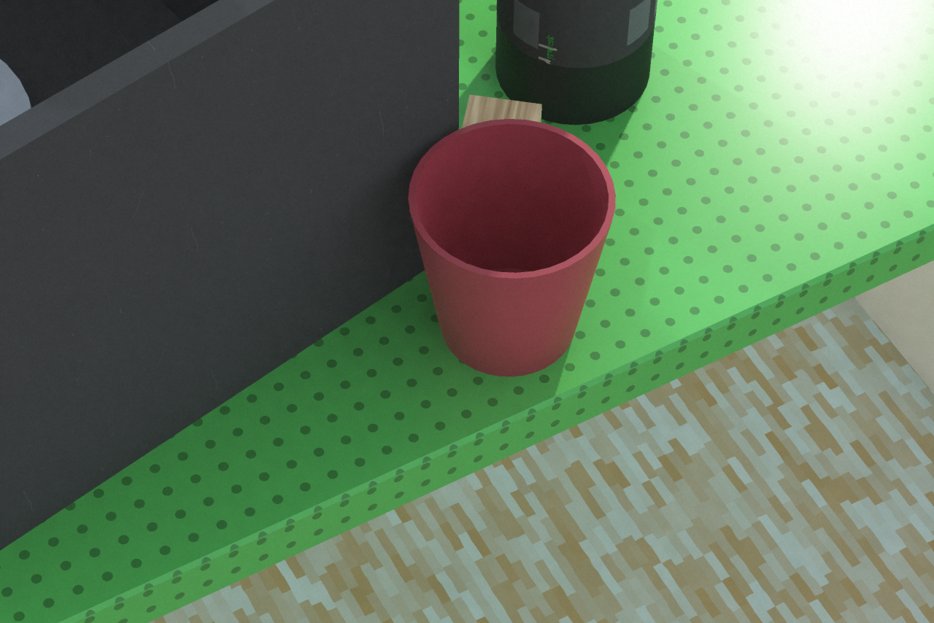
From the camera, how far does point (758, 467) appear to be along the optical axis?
1.89 meters

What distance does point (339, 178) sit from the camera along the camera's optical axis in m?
0.96

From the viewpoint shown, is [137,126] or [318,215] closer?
[137,126]

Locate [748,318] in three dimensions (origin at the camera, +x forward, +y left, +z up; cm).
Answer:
(104.7, -12.8, -0.3)

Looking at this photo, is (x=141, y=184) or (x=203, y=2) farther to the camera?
(x=203, y=2)

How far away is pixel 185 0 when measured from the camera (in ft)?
3.70

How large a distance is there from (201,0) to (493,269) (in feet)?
0.66

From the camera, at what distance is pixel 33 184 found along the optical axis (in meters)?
0.83

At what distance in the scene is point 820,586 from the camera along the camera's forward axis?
182.2cm

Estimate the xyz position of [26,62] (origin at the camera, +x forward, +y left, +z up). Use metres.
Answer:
(1.129, 0.216, 0.122)

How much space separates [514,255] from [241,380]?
0.452ft

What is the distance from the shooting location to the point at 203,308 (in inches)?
37.50

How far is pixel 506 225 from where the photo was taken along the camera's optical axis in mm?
1034

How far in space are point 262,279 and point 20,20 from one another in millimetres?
259

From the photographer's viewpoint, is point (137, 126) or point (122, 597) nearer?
point (137, 126)

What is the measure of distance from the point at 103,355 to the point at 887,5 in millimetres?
461

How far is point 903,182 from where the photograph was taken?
1.09m
